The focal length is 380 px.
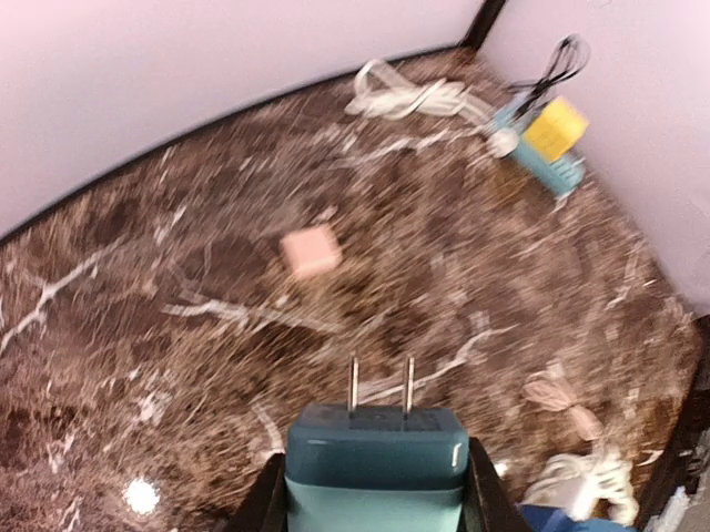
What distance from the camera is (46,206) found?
0.35 meters

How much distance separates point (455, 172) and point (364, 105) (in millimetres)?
143

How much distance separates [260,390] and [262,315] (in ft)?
0.23

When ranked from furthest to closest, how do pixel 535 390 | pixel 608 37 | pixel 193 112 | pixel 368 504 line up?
pixel 608 37 > pixel 193 112 > pixel 535 390 > pixel 368 504

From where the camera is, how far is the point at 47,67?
0.775ft

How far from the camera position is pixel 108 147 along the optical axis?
365mm

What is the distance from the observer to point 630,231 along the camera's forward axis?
1.674 feet

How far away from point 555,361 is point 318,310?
0.905 feet

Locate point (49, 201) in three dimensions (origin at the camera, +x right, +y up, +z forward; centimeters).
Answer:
(-35.0, 7.9, 35.0)

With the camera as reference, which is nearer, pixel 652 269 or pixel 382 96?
pixel 382 96

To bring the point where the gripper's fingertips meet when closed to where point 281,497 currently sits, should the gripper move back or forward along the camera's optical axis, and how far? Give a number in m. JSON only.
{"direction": "back", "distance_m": 0.018}

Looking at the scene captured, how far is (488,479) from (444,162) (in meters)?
0.44

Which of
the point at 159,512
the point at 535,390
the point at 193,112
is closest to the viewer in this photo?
the point at 159,512

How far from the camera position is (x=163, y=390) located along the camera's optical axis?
0.30m

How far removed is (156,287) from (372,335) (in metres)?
0.21

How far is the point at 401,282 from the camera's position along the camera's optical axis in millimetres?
385

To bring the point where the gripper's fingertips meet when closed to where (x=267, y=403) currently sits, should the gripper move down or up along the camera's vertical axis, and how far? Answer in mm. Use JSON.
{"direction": "down", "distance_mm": 64}

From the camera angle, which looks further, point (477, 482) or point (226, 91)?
point (226, 91)

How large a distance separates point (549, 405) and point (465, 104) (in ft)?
1.41

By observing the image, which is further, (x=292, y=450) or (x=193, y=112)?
(x=193, y=112)

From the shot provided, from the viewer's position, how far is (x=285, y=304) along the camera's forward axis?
352mm

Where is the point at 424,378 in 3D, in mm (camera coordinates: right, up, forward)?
(75, -106, 349)

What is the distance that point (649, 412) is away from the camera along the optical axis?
381mm

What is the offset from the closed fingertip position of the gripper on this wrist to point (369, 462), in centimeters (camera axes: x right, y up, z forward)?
(0.3, 1.3, -1.9)

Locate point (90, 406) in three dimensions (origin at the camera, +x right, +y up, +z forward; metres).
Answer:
(-0.230, -0.125, 0.274)

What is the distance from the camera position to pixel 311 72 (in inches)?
19.37

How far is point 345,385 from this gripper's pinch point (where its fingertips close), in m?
0.24
